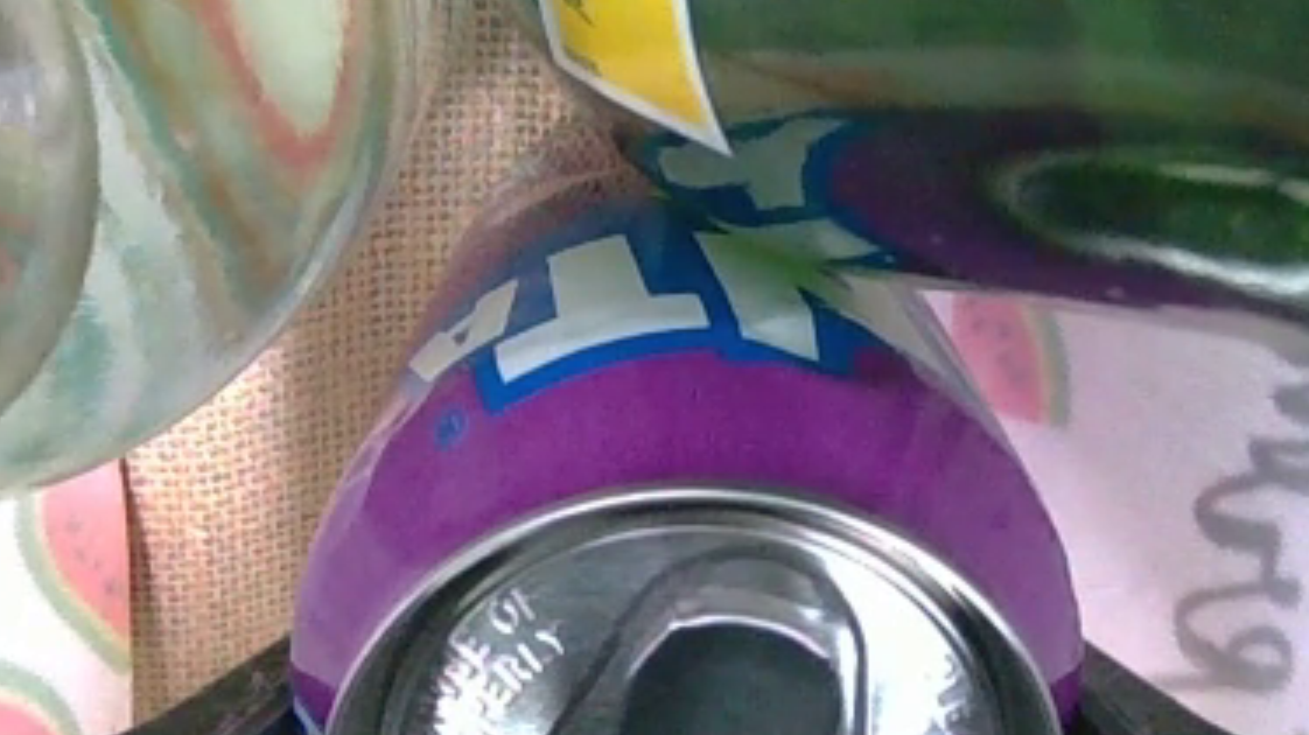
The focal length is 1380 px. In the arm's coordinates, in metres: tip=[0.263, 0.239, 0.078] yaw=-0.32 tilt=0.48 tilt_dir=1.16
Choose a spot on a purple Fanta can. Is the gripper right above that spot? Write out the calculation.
Purple Fanta can: at (684, 631)
Where the gripper would land: (689, 638)
Error right in the picture ≈ -0.002 m
Error up in the picture ≈ 0.027 m
Picture right, in the arm's axes = (cos(yaw), sin(yaw)) = (cos(-0.32), sin(-0.32)) = (0.949, -0.315)
Picture up, in the arm's axes = (-sin(yaw), cos(yaw)) = (0.315, 0.949)
Move = error right × picture right + error up × picture up = -0.002 × (0.949, -0.315) + 0.027 × (0.315, 0.949) = (0.007, 0.026) m
Goal = tip + move = (0.263, 0.239) + (0.007, 0.026) = (0.270, 0.265) m
Distance to move = √(0.007² + 0.026²) = 0.027 m
Lined up (within 0.02 m)? 0.027 ≥ 0.02, so no
